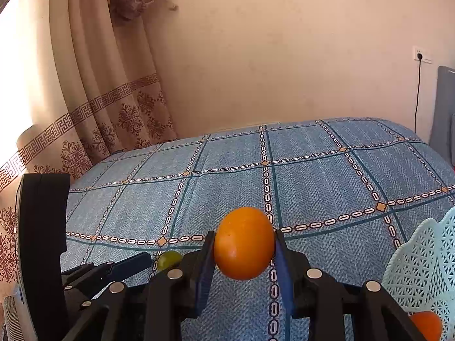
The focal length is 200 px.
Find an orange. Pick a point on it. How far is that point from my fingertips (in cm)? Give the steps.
Where the fingertips would meet: pixel (246, 240), depth ≈ 12.9 cm
Orange: pixel (245, 238), depth ≈ 10.2 cm
Ahead = object depth - fingertip depth = 10.2 - 12.9 = -2.7 cm
Right of the fingertips ≈ -0.1 cm
Down from the fingertips ≈ -0.9 cm
Straight-line distance = √(ahead² + right² + down²) = √((-2.7)² + (-0.1)² + (-0.9)²) = 2.8 cm
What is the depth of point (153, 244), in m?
0.213
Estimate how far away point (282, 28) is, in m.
0.720
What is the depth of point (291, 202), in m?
0.225
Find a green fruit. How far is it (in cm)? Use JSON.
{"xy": [168, 258], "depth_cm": 16.7}
